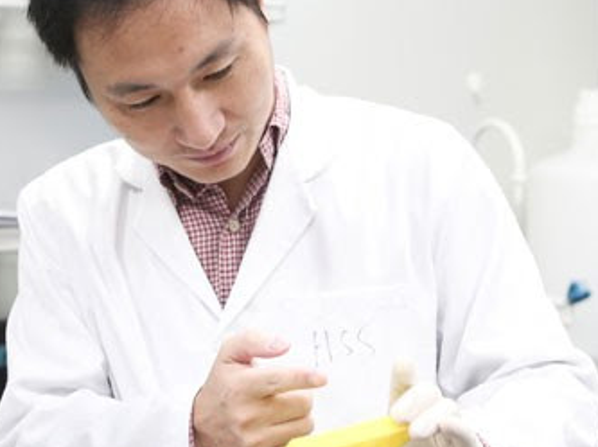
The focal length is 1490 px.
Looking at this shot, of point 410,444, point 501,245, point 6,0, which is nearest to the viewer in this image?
point 410,444

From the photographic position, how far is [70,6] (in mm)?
1551

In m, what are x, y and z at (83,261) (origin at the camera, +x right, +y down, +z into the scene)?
(-0.25, 0.04, 1.75)

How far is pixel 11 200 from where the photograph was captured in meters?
2.92

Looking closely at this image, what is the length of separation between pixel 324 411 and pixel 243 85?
1.33 ft

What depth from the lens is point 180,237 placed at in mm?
1754

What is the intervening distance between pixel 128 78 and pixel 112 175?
0.31 m

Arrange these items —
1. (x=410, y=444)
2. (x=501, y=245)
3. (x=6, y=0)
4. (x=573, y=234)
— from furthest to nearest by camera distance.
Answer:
(x=573, y=234), (x=6, y=0), (x=501, y=245), (x=410, y=444)

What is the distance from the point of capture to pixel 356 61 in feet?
11.2

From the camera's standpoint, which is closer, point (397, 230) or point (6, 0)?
point (397, 230)

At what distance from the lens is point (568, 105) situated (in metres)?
3.79

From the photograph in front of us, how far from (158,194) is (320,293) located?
0.23 metres

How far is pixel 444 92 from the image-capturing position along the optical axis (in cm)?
356

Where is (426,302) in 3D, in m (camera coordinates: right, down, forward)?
(0.14, 0.09, 1.72)

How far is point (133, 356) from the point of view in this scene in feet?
5.61

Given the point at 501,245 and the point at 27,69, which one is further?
the point at 27,69

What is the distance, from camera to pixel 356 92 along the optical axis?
3402 mm

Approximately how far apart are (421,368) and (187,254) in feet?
0.99

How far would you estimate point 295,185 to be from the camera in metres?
1.76

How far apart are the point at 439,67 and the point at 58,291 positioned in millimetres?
1959

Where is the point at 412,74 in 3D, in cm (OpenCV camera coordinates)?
(26, -35, 349)

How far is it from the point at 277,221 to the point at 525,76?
2.07 meters
